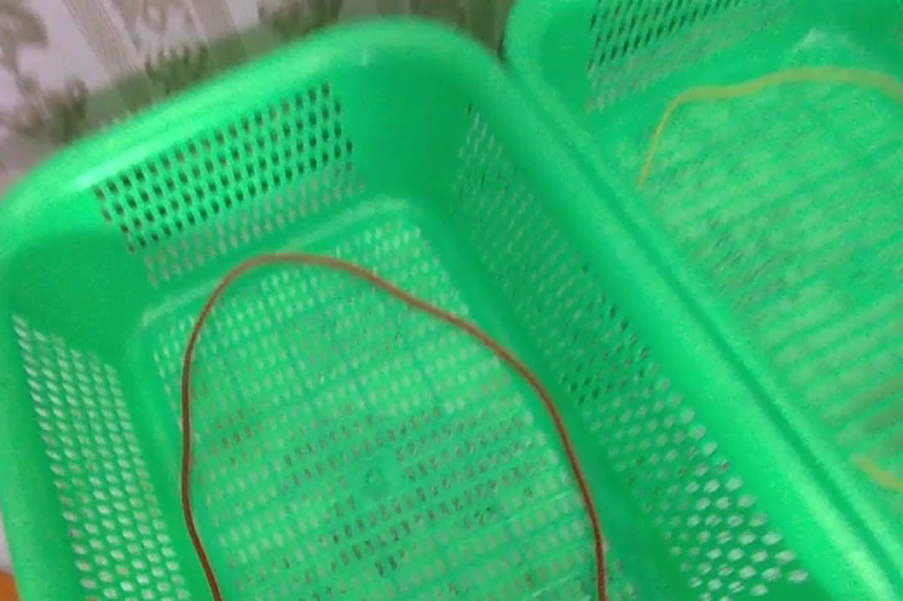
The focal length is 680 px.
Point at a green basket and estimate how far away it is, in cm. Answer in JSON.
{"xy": [390, 513], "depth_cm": 33.1}
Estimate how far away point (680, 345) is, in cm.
24.6
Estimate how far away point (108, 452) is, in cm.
31.9
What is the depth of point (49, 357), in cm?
31.5
